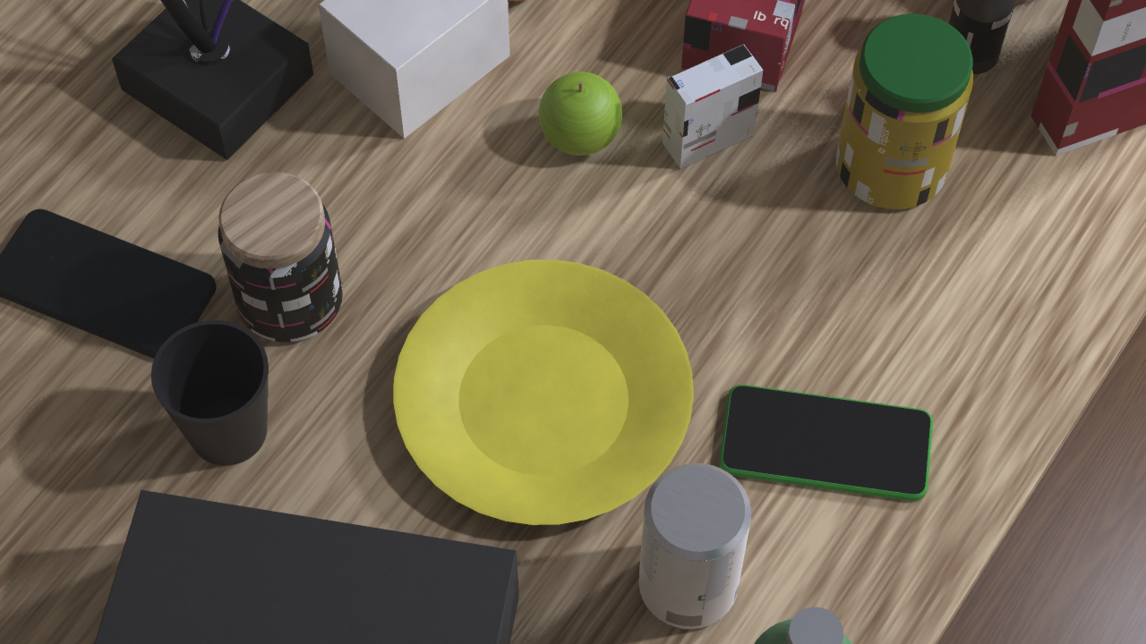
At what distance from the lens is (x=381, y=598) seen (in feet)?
4.311

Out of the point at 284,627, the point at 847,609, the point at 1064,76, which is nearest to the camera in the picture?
the point at 284,627

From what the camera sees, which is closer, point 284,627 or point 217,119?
point 284,627

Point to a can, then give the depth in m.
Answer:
(693, 545), 1.286 m

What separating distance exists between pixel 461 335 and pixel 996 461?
382mm

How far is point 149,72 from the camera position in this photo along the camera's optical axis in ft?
5.113

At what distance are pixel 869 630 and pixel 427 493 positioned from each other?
0.311 meters

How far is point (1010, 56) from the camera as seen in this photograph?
162.1cm

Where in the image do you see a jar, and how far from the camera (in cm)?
(904,111), 144.8 cm

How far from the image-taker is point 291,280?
1419 mm

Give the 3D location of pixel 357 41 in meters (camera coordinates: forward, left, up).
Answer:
(1.526, 0.156, 0.203)

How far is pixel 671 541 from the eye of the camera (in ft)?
4.222

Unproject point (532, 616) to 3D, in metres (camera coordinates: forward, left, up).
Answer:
(1.393, 0.027, -0.195)

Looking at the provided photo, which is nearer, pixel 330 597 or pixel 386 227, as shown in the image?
pixel 330 597

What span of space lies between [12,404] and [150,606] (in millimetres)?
237

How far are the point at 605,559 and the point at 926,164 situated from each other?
1.198 feet

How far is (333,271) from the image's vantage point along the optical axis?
4.790 feet

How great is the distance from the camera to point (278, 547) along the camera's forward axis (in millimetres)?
1331

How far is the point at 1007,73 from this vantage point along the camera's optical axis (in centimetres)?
161.3
